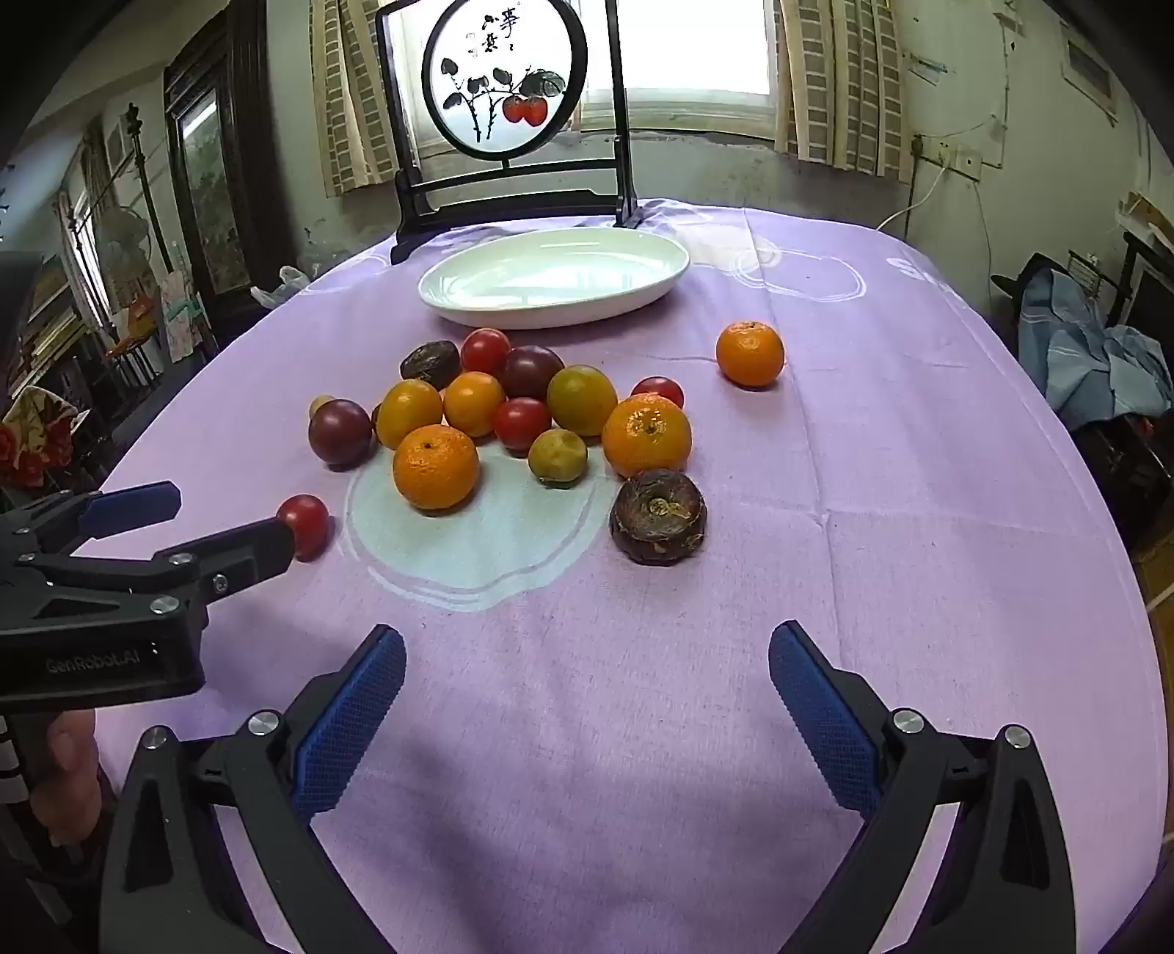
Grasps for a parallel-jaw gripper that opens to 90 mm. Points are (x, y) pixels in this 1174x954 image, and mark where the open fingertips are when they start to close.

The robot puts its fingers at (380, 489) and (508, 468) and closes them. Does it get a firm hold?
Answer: Yes

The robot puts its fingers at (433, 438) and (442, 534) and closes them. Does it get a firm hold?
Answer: No

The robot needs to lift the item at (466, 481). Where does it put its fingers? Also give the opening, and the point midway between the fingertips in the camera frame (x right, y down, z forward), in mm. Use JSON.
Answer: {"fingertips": [[378, 499], [505, 455]], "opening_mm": 71, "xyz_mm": [-77, -12, 224]}

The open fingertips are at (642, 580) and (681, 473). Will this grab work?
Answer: No

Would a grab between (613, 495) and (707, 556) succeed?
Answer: Yes

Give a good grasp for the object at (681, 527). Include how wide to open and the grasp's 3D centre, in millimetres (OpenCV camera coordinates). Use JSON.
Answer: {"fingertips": [[585, 519], [728, 525]], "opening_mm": 64, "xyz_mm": [29, 10, 196]}

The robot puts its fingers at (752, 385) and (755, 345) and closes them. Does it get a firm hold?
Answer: Yes

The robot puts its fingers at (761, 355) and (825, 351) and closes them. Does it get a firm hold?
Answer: No

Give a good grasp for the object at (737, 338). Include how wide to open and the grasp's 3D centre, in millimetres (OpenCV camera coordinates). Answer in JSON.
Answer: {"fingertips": [[713, 368], [788, 363]], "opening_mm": 55, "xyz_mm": [106, -87, 271]}

